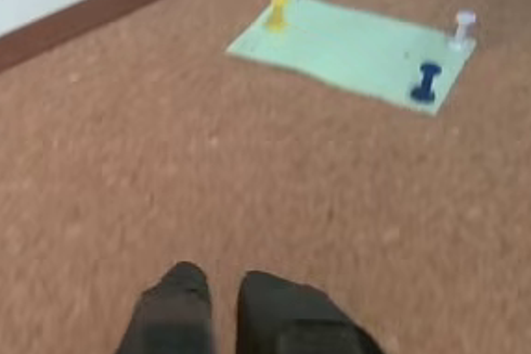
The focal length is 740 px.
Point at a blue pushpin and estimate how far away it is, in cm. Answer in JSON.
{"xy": [424, 91], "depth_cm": 23.4}
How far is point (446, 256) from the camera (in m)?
0.189
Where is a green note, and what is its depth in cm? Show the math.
Position in the image: (361, 52)
Edges: (253, 23), (455, 78)
Size in pixels = sqrt((455 - 253)^2 + (78 - 23)^2) = 209 px
Physical size ≈ 7.5 cm
Depth = focal length * physical size / size in pixels = 740 * 7.5 / 209 = 26.6 cm
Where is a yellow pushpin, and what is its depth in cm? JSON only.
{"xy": [275, 21], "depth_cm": 27.2}
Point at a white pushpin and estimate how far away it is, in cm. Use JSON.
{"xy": [465, 17], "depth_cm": 24.7}
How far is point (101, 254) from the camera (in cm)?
19.3
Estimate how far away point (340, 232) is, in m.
0.196
